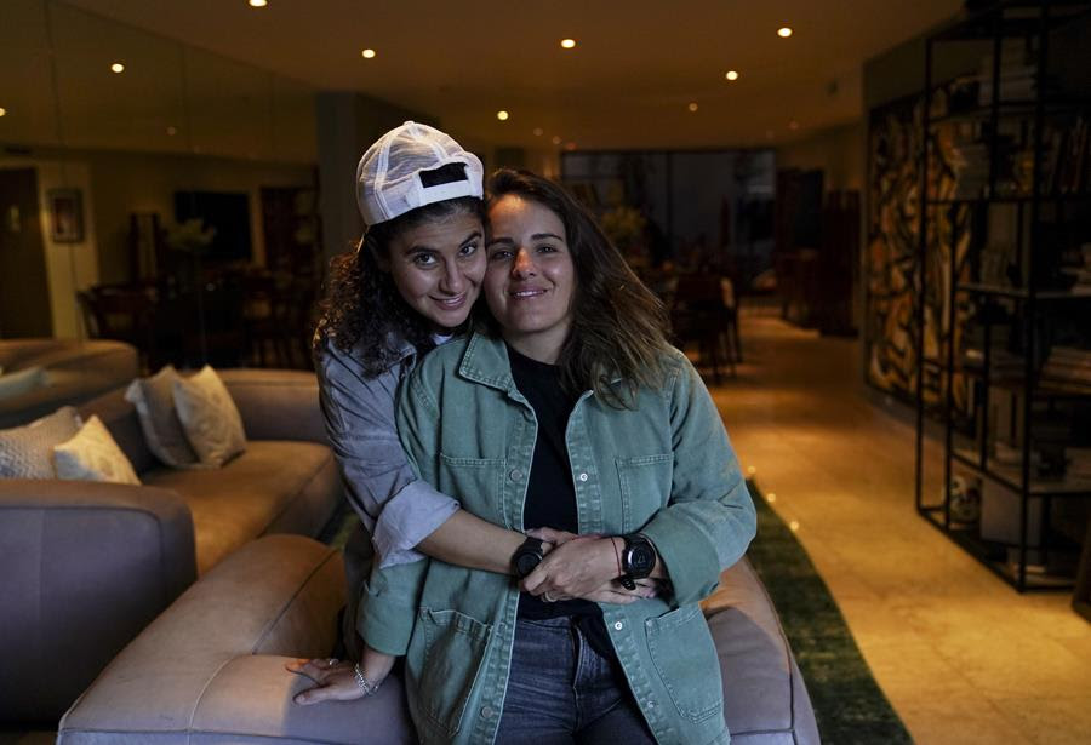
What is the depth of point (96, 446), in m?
3.365
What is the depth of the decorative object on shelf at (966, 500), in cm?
465.2
